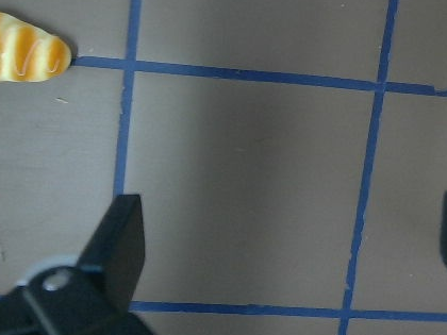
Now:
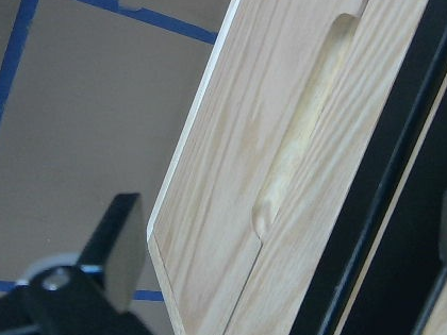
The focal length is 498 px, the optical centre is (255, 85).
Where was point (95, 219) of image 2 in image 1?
[442, 254]
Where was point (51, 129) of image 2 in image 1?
[402, 188]
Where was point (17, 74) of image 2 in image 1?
[376, 153]
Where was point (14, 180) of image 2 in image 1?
[383, 230]
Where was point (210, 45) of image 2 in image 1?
out of view
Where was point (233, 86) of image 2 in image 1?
out of view
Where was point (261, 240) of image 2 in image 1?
out of view
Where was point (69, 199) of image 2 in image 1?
[421, 240]
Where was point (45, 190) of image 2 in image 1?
[404, 235]
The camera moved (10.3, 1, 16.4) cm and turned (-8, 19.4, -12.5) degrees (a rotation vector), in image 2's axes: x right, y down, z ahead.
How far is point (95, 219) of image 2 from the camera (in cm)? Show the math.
Same point in image 1: (442, 254)
Lens distortion: small
Corrected for the turn = (442, 254) rotated by (8, -19.4, 12.5) degrees = (233, 188)
Shift in x = 233 - 95 = 138 px
Pixels from centre = 233 - 255 = -22 px
Depth = (focal length * move right - pixels from centre * move ahead) / shift = (498 * 10.3 - (-22) * 16.4) / 138 = (5129.4 - (-360.8)) / 138 = 5490.2 / 138 = 39.8 cm
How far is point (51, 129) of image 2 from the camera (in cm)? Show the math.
Same point in image 1: (402, 188)
Lens distortion: small
Corrected for the turn = (402, 188) rotated by (8, -19.4, 12.5) degrees = (212, 125)
Shift in x = 212 - 51 = 161 px
Pixels from centre = 212 - 255 = -43 px
Depth = (focal length * move right - pixels from centre * move ahead) / shift = (498 * 10.3 - (-43) * 16.4) / 161 = (5129.4 - (-705.2)) / 161 = 5834.6 / 161 = 36.2 cm
